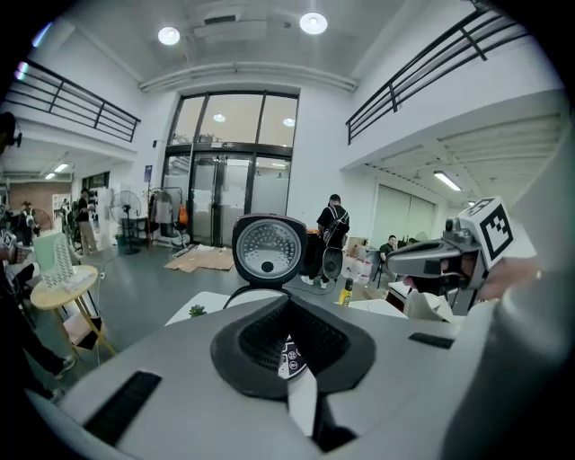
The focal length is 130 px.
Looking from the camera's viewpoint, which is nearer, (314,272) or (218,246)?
(314,272)

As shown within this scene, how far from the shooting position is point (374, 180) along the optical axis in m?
3.15

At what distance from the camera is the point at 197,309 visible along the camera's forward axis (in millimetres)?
432

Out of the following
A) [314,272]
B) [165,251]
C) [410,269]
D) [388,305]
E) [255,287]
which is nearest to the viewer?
[410,269]

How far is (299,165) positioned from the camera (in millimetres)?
2997

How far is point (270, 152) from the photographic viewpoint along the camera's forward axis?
118.97 inches

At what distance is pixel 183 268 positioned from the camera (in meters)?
2.10

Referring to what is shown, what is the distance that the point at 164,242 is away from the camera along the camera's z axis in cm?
281.1

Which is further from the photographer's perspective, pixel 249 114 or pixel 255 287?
pixel 249 114

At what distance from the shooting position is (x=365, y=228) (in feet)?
10.98

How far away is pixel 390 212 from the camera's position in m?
3.43

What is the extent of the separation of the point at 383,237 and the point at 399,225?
0.76 meters

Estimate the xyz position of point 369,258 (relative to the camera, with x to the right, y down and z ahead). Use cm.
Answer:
(190.8, 67.2, 288.3)

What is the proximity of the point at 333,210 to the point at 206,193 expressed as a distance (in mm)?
3026

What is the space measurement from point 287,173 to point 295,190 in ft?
1.64

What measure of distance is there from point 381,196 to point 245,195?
365.1 cm

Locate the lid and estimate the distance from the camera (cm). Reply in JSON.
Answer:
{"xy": [268, 250], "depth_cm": 48.1}

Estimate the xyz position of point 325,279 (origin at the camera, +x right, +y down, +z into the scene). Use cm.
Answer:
(63.9, 86.5, 221.5)
